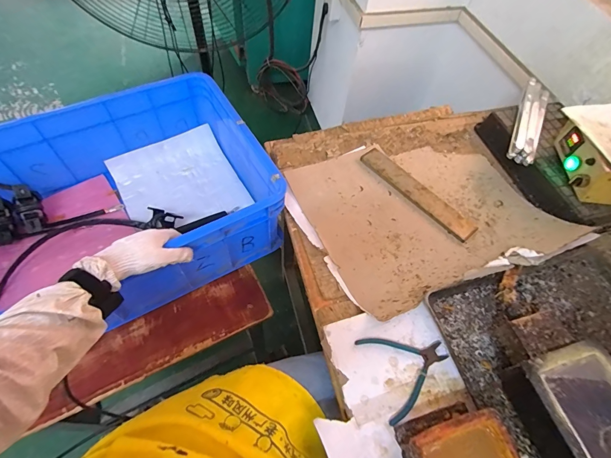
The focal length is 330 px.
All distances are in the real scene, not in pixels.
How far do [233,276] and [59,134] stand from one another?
1.607 feet

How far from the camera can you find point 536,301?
62.7 cm

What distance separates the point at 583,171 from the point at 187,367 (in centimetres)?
105.0

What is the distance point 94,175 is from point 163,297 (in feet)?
1.31

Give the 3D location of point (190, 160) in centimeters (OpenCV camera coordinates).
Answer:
(-30.8, -18.4, 89.1)

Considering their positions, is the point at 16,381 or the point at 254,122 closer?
the point at 16,381

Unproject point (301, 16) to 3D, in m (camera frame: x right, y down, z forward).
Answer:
(-0.019, -1.134, 1.779)

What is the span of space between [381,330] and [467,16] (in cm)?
121.1

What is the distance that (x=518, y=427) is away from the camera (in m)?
0.51

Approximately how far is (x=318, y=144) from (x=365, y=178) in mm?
148

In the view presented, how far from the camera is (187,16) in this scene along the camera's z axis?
3.873 ft

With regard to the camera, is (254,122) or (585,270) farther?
(254,122)

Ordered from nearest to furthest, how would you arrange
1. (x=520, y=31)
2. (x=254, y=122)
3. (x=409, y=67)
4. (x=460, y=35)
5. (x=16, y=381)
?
1. (x=16, y=381)
2. (x=520, y=31)
3. (x=460, y=35)
4. (x=409, y=67)
5. (x=254, y=122)

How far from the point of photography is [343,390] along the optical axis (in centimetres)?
52.1

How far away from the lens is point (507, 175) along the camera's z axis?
32.57 inches

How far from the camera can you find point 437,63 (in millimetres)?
1339

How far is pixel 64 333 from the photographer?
0.38m

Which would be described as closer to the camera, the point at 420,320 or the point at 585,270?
the point at 420,320

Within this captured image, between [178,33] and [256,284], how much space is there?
1049 millimetres

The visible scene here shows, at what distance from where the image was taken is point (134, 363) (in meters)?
0.64

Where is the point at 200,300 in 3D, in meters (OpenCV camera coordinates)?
(-0.223, 0.152, 0.706)

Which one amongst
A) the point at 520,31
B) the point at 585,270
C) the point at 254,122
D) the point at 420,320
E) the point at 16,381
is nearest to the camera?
the point at 16,381

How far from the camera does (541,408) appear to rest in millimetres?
473
